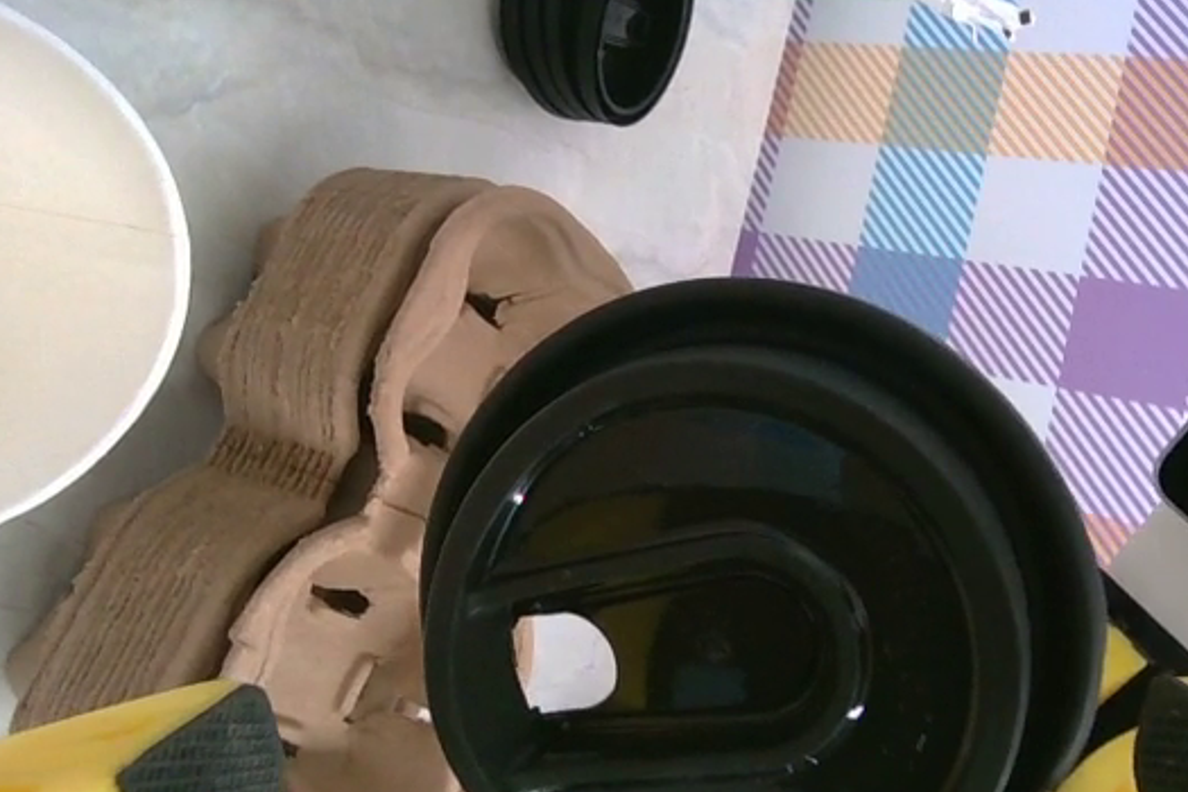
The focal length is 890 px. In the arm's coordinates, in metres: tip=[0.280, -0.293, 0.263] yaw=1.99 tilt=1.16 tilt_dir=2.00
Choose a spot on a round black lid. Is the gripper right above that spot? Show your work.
Round black lid: pixel (759, 603)
Spot straight below the gripper: (454, 644)
Gap right in the picture: about 0.017 m
Gap up in the picture: about 0.003 m
Picture right, in the arm's axes = (cos(yaw), sin(yaw)) = (cos(1.99), sin(1.99)) = (-0.407, 0.913)
Picture up, in the arm's axes = (-sin(yaw), cos(yaw)) = (-0.913, -0.407)
Move = gap right * picture right + gap up * picture up = 0.017 * (-0.407, 0.913) + 0.003 * (-0.913, -0.407) = (-0.010, 0.014) m
New position = tip + move = (0.280, -0.293) + (-0.010, 0.014) = (0.270, -0.279) m
Length of the move = sqrt((-0.010)^2 + 0.014^2) = 0.017 m
Lined up (within 0.02 m)? 0.017 < 0.02, so yes
